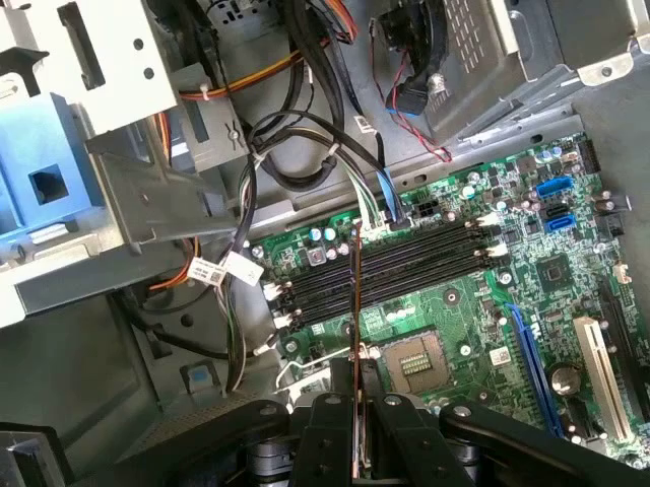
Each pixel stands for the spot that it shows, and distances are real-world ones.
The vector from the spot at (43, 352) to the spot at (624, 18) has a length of 29.5 centimetres.
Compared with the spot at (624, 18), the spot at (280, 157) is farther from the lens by 15.5 centimetres.
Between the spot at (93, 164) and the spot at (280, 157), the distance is 16.5 centimetres.
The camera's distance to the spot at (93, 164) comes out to 13.5 centimetres.
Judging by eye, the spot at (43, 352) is 21.1 centimetres from the camera.
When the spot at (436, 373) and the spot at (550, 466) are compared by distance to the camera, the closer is the spot at (550, 466).
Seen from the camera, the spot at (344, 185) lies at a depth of 28.7 centimetres.
